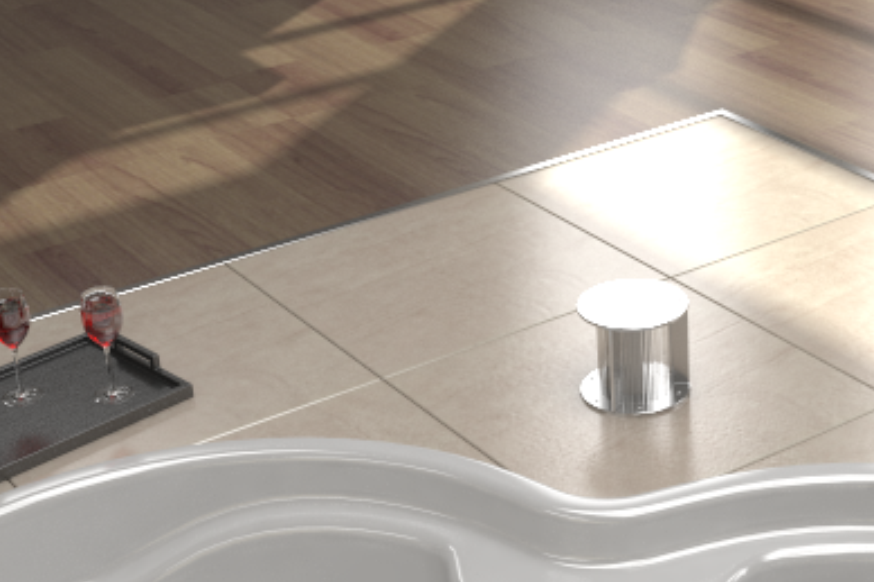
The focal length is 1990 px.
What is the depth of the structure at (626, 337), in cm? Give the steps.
Edges: (633, 277), (632, 415)
True span ≈ 18.6 cm
Apparent span = sqrt((633 - 632)^2 + (415 - 277)^2) = 138 px
Depth = focal length * true span / apparent span = 1990 * 18.6 / 138 = 268.2 cm
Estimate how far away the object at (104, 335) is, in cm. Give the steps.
Edges: (95, 286), (117, 402)
True span ≈ 15.8 cm
Apparent span = sqrt((117 - 95)^2 + (402 - 286)^2) = 118 px
Depth = focal length * true span / apparent span = 1990 * 15.8 / 118 = 266.5 cm
